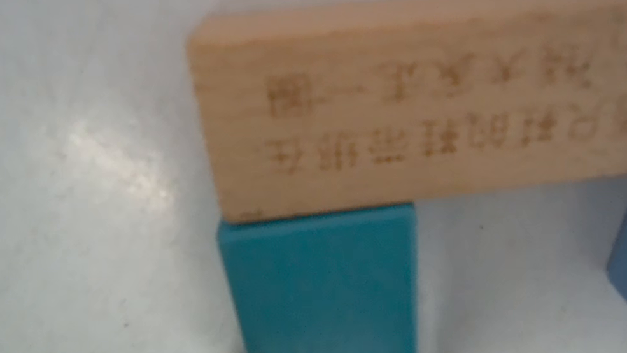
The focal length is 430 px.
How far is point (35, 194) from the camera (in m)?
0.071
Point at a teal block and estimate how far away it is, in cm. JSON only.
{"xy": [323, 299], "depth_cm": 6.8}
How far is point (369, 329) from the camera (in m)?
0.072
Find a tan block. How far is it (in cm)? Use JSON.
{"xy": [481, 100], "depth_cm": 5.6}
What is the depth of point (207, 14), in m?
0.061
